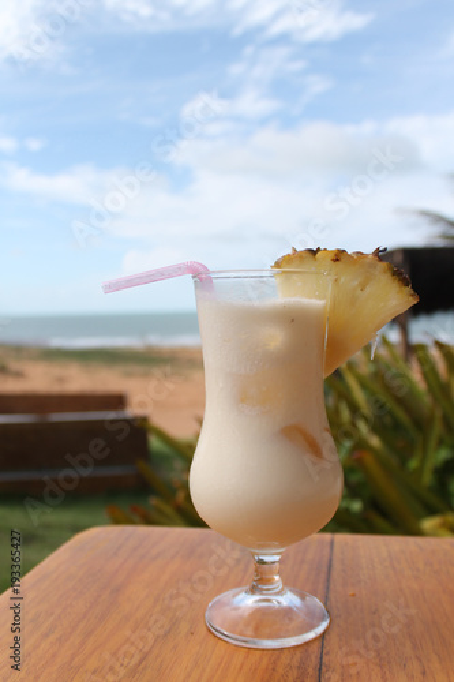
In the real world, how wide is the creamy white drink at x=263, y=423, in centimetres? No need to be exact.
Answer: 6 centimetres
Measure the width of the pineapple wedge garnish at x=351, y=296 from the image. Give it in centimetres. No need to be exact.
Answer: 7 centimetres
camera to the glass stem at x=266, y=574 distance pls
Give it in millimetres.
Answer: 553 millimetres
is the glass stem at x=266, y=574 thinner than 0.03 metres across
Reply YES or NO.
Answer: YES
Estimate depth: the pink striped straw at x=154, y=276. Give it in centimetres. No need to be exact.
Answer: 55 centimetres
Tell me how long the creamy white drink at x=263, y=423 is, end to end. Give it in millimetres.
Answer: 132 millimetres
